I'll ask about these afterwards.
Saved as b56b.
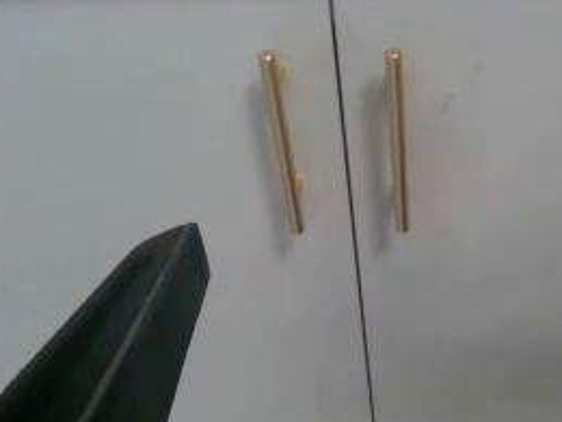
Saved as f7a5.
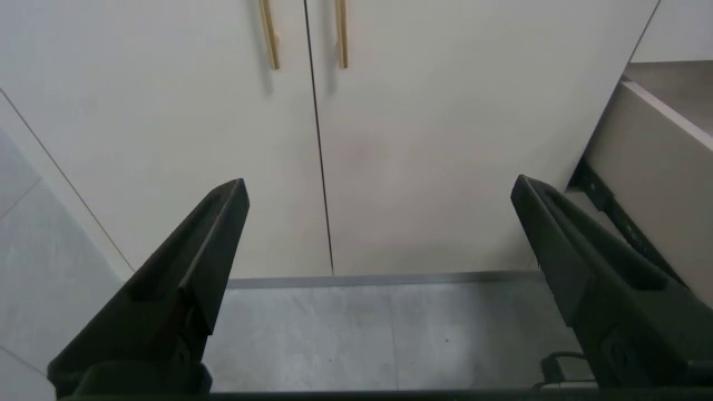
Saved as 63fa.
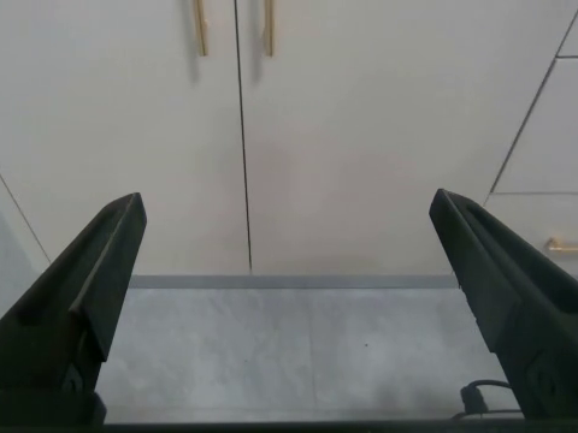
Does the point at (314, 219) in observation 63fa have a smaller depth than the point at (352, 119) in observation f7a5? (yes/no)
No.
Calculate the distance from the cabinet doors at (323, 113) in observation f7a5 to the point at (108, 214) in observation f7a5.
Approximately 387 mm.
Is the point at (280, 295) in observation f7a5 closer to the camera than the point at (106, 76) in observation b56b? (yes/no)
No.
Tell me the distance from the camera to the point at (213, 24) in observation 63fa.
Approximately 446 mm.
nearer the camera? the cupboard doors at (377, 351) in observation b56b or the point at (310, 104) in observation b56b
The point at (310, 104) in observation b56b.
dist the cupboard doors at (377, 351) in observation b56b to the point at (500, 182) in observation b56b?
Approximately 208 mm.
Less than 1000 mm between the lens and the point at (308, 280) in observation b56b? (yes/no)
Yes.
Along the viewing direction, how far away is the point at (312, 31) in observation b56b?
Approximately 446 mm.
